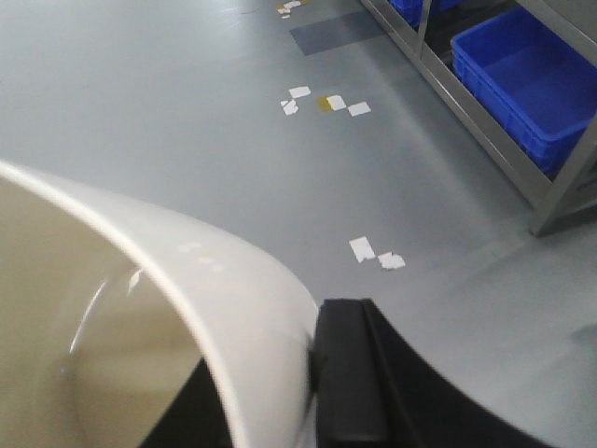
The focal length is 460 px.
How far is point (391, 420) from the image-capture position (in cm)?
8.0

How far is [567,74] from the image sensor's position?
4.062ft

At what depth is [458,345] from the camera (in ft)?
3.401

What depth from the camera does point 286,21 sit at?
1810 mm

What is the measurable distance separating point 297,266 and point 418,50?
0.770 metres

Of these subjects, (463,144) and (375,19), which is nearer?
(463,144)

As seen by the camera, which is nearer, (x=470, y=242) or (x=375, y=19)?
(x=470, y=242)

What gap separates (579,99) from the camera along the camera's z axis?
3.943 feet

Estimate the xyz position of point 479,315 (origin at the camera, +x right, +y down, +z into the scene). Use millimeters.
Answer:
(410, 241, 1072)

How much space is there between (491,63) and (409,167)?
1.215 feet

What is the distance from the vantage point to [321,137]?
1445 millimetres

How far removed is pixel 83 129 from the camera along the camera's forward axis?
61.45 inches

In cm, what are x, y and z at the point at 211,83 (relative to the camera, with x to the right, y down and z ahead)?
(-31.6, -44.6, 163.8)

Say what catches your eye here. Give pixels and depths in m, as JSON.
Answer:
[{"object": "white bin", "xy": [234, 288], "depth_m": 0.111}]

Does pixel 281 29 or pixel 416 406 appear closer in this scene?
pixel 416 406

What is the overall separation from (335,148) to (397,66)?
16.70 inches

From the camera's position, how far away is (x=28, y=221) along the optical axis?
16.4 centimetres

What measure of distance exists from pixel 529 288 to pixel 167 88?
130.1 cm
